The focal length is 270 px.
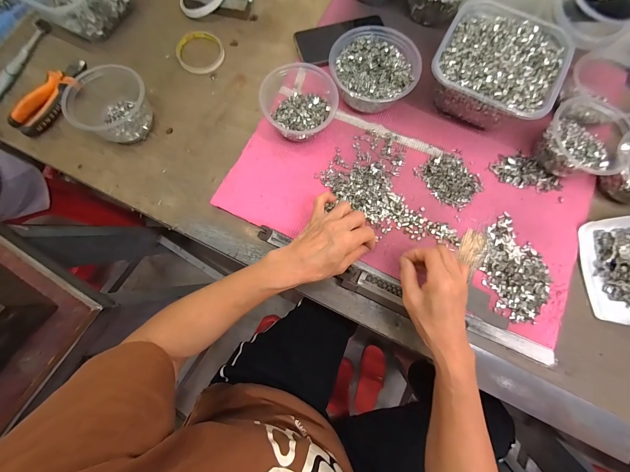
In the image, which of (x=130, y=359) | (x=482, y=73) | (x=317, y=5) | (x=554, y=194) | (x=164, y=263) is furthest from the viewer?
(x=164, y=263)

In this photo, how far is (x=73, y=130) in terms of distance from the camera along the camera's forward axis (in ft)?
1.437

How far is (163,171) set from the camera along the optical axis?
1.418ft

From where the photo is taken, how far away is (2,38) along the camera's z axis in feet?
1.584

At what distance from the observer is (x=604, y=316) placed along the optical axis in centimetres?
38.1

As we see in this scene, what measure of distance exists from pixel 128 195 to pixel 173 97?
0.186m

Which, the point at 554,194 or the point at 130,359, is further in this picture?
the point at 554,194

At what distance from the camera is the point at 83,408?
0.742ft

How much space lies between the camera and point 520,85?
383mm

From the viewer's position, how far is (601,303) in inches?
15.22

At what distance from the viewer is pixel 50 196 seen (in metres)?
0.749

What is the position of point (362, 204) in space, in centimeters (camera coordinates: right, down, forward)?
(7.2, -4.7, 40.5)

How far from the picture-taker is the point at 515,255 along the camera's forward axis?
38.7 centimetres

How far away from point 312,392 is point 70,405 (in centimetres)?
41.1

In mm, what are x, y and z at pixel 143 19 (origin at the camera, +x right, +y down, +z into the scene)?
(-324, -410, 510)

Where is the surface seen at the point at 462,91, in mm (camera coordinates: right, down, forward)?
(208, -204, 380)

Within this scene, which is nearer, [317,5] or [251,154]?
[251,154]

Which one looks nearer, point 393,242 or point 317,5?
point 393,242

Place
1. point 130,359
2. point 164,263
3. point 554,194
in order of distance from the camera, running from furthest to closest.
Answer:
point 164,263
point 554,194
point 130,359

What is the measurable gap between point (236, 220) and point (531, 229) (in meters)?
0.443

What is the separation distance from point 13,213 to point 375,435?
3.229 feet

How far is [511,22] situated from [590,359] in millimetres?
498

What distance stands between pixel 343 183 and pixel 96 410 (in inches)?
14.64
